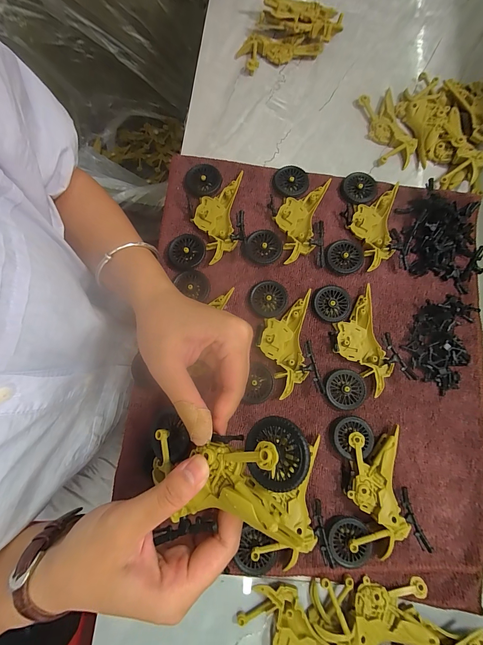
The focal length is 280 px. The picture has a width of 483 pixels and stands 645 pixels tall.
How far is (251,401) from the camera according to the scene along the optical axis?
0.258 metres

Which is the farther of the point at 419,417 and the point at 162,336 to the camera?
the point at 419,417

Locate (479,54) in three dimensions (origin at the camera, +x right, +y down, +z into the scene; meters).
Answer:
(0.314, -0.353, 0.369)

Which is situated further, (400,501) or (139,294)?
(400,501)

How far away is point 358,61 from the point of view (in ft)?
1.152

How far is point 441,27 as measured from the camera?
361mm

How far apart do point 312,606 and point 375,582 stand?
0.192 feet

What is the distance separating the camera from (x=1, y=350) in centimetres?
16.4

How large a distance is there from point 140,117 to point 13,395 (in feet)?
2.690

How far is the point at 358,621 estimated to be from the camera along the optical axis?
0.221 m

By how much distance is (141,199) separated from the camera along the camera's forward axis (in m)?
0.414

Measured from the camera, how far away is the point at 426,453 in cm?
26.2

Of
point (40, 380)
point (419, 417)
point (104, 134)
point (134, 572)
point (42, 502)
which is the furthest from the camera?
point (104, 134)

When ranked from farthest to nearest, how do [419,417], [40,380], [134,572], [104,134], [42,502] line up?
1. [104,134]
2. [419,417]
3. [42,502]
4. [40,380]
5. [134,572]

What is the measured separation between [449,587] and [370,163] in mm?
421

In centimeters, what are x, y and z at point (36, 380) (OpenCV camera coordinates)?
(-13.5, 3.8, 18.3)

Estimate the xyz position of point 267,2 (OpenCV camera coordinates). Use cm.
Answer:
(3.0, -37.7, 32.9)

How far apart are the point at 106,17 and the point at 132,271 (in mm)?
646

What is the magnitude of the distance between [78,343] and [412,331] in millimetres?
304

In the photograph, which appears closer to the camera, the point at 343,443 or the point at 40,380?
the point at 40,380

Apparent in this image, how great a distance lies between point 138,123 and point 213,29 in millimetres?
499

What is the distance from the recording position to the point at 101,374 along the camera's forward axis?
0.271 meters

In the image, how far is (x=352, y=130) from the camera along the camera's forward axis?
0.334 m
